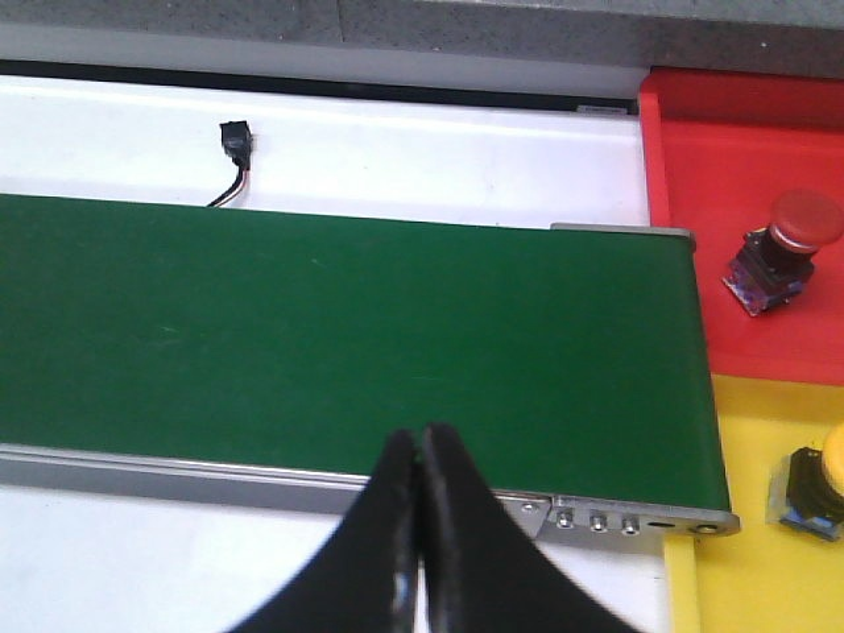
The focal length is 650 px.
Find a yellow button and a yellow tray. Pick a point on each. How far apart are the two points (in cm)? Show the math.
Yellow button: at (834, 447), depth ≈ 28.7 cm
Yellow tray: at (769, 579), depth ≈ 32.5 cm
Offset across the image ≈ 7.4 cm
Depth offset = 32.5 - 28.7 = 3.8 cm
Distance = √(offset across the image² + depth offset²) = √(7.4² + 3.8²) = 8.3 cm
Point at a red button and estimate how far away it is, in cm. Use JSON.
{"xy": [807, 218], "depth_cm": 35.0}
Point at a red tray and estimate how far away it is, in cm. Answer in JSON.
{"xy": [733, 139], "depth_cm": 48.7}
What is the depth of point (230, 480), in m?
0.30
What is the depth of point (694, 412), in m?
0.30
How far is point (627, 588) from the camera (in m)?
0.33
